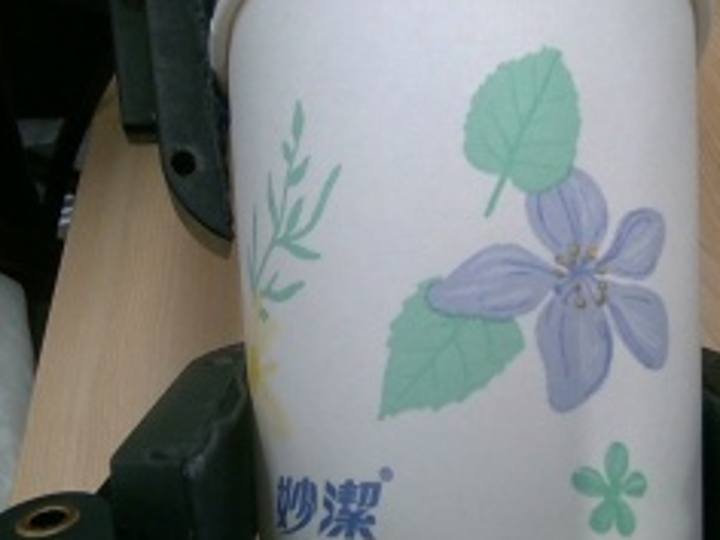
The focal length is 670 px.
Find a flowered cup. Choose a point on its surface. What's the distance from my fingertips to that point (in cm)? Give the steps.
Where the fingertips would meet: pixel (457, 392), depth ~ 11.2 cm
Flowered cup: pixel (465, 129), depth ~ 6.6 cm
Ahead = object depth - fingertip depth = 6.6 - 11.2 = -4.6 cm
Right of the fingertips ~ -0.3 cm
Down from the fingertips ~ -2.9 cm
Distance = sqrt(ahead**2 + right**2 + down**2) = sqrt((-4.6)**2 + (-0.3)**2 + (-2.9)**2) = 5.4 cm
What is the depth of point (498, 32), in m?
0.066
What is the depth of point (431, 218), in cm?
6.7
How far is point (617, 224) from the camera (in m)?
0.069
